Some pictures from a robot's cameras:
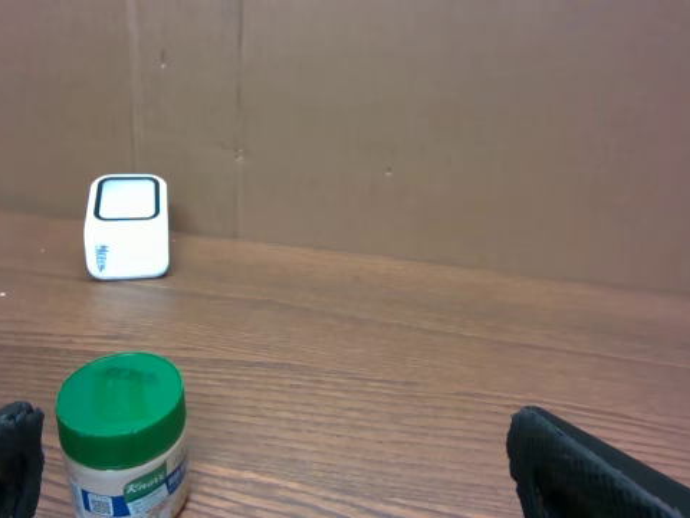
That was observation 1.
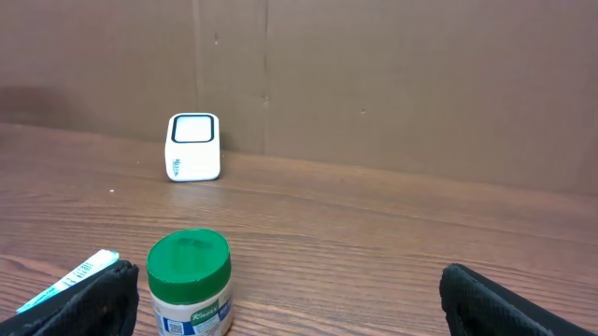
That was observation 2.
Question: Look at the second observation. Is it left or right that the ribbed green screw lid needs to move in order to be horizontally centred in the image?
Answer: right

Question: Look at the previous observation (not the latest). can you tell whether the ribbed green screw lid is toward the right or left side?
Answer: left

